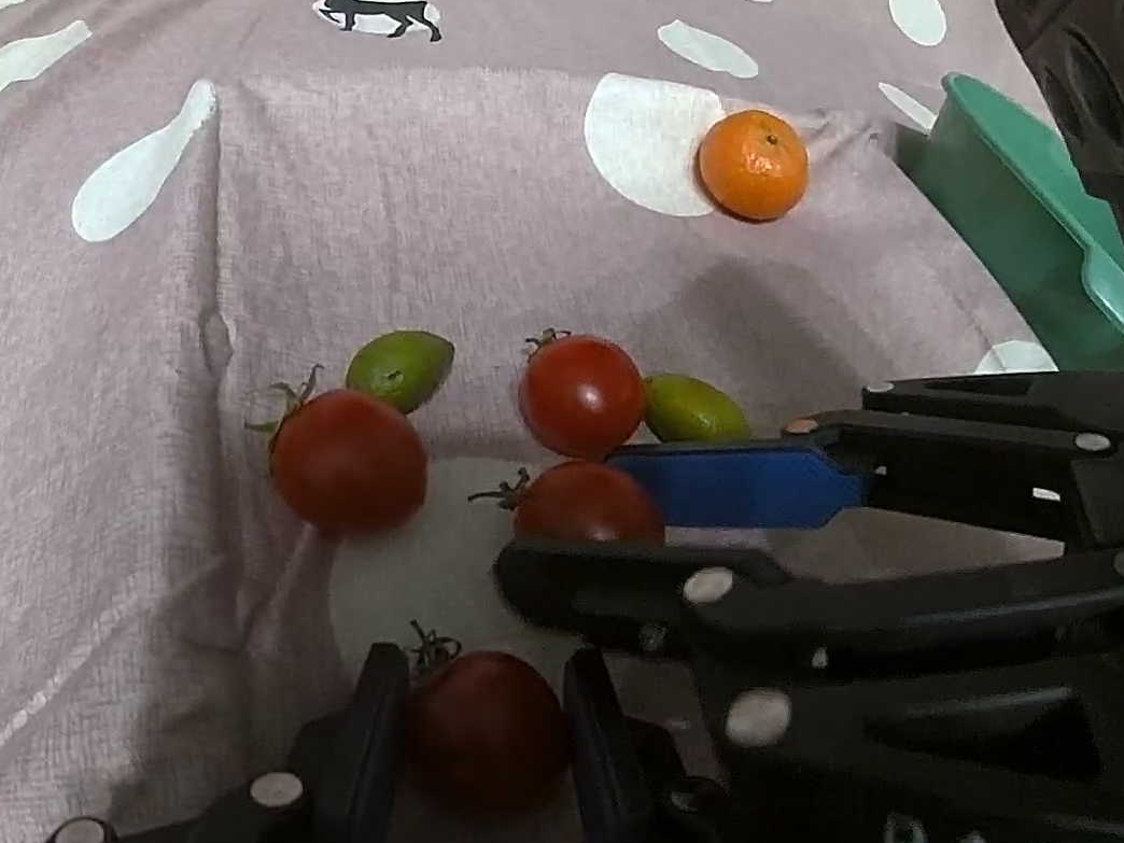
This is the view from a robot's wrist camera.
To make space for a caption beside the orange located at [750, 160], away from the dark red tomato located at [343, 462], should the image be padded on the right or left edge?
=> Right.
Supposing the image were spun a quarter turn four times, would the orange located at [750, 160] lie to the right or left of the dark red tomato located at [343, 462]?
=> Right.
